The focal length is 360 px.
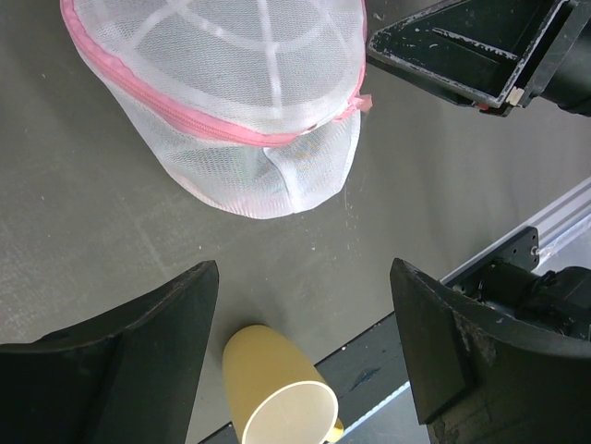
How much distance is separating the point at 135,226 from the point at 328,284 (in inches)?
7.81

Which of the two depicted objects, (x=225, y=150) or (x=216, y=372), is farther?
(x=216, y=372)

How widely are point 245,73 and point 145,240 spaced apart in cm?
17.6

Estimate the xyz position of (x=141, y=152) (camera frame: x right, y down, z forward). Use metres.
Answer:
(-0.119, -0.053, 0.269)

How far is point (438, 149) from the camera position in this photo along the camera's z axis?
396 mm

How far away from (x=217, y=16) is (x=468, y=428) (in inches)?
7.07

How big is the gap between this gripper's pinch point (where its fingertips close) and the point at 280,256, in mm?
200

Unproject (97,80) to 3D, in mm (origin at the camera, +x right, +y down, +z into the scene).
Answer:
(-139, -97, 245)

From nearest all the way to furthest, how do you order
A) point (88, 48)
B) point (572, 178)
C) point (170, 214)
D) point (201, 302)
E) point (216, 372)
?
1. point (201, 302)
2. point (88, 48)
3. point (170, 214)
4. point (216, 372)
5. point (572, 178)

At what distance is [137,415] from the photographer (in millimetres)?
79

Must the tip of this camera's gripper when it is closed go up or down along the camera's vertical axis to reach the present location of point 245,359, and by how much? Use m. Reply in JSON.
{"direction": "down", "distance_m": 0.097}

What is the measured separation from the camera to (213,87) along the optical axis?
167mm

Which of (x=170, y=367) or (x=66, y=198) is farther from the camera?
(x=66, y=198)

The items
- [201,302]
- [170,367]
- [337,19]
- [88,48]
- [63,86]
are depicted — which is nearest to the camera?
[170,367]

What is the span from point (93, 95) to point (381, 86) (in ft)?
0.800

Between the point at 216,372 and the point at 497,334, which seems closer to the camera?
the point at 497,334

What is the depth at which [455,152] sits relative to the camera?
409 millimetres

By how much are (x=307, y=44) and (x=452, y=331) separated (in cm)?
15.2

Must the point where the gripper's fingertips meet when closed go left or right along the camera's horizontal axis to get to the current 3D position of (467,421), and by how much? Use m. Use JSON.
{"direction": "right", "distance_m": 0.036}

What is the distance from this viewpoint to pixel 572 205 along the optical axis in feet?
1.788

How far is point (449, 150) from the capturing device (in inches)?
15.90

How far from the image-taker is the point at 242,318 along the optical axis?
34.9cm

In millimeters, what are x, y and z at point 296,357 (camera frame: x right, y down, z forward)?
(-3, 114, 304)

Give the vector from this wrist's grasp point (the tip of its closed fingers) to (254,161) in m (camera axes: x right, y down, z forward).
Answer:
(-0.026, -0.053, 0.049)

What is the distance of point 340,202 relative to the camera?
35.9cm

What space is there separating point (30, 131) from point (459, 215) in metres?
0.430

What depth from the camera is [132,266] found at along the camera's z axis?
0.290 meters
